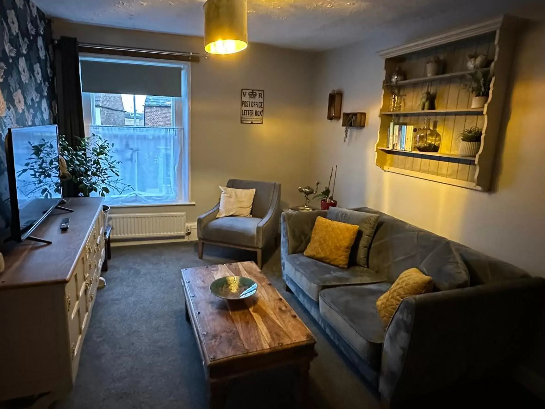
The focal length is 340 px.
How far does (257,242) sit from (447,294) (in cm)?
198

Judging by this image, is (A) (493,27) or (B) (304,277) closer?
(A) (493,27)

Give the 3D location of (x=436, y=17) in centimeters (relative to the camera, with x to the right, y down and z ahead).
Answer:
(127, -145, 259)

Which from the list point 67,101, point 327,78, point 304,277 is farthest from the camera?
point 327,78

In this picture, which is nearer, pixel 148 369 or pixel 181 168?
pixel 148 369

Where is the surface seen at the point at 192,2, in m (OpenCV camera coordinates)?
(-0.60, -1.53, 2.46)

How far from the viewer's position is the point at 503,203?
2199 millimetres

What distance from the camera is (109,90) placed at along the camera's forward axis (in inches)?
138

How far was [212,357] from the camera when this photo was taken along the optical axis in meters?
1.63

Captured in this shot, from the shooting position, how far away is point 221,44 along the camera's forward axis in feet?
7.05

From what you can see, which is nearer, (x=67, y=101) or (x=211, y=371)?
(x=211, y=371)

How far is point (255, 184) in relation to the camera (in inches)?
156

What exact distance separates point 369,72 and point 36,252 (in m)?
3.13

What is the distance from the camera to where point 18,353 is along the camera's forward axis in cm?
152

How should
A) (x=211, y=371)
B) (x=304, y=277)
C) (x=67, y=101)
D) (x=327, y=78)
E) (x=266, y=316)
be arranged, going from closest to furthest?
(x=211, y=371), (x=266, y=316), (x=304, y=277), (x=67, y=101), (x=327, y=78)

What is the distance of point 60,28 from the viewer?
125 inches

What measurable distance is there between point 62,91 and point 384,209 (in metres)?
3.37

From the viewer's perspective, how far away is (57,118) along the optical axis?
3.31 meters

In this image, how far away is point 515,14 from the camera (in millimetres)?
2069

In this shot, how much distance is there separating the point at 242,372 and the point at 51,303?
0.94m

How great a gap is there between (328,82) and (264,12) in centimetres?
154

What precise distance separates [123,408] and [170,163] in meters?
2.70

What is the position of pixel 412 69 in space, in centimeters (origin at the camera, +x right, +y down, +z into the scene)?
(118, -114, 285)
